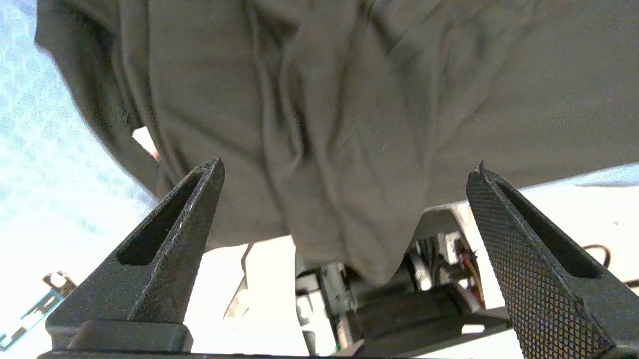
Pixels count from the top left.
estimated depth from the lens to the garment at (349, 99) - 6.7 inches
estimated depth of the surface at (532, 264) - 3.3 inches
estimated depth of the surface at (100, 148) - 6.5 inches
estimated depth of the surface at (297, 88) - 6.5 inches
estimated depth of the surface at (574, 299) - 2.8 inches
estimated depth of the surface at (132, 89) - 5.9 inches
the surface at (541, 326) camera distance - 3.2 inches
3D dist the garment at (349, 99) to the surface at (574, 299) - 5.0 inches
